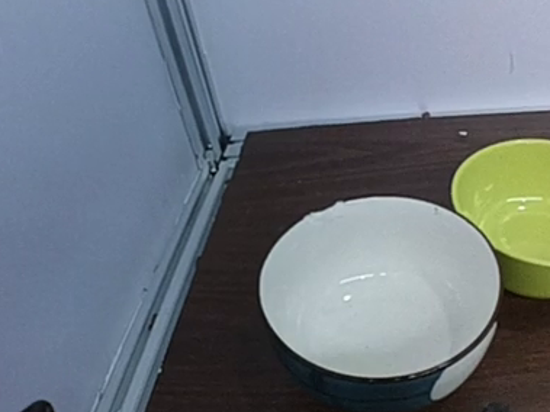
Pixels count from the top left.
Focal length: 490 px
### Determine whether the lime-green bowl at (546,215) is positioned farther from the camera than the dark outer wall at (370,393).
yes

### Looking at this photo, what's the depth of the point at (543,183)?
289mm

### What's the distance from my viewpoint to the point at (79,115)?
307mm

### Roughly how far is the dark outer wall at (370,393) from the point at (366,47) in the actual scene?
347mm

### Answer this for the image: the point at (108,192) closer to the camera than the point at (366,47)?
yes

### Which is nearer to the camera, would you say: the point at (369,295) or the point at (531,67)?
the point at (369,295)

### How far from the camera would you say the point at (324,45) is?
448mm

